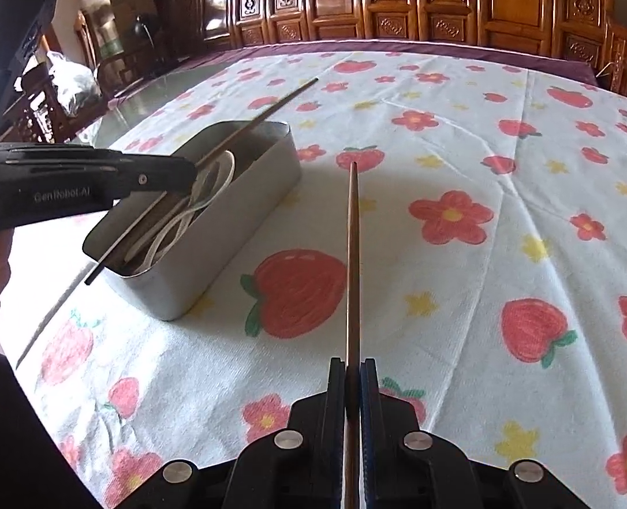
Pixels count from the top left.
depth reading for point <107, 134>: 0.69 m
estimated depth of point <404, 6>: 1.06 m
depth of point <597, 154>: 0.30 m
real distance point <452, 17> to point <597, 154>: 1.02 m
